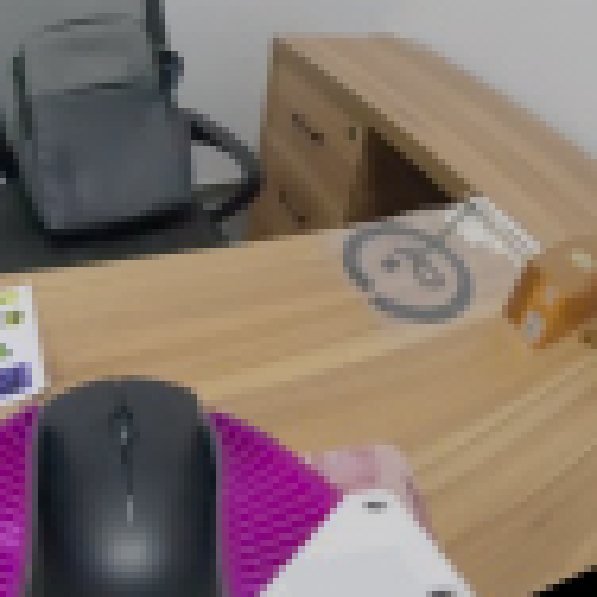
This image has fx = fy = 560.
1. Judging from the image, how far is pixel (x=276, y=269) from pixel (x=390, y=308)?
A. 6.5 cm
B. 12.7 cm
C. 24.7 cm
B. 12.7 cm
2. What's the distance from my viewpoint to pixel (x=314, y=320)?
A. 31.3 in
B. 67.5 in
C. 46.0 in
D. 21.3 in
D. 21.3 in
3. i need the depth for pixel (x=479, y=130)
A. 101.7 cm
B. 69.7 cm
A. 101.7 cm
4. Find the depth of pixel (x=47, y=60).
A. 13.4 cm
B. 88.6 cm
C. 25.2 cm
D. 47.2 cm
B. 88.6 cm
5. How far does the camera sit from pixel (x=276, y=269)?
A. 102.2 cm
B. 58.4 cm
B. 58.4 cm
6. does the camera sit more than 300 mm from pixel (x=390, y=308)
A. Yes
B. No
A. Yes
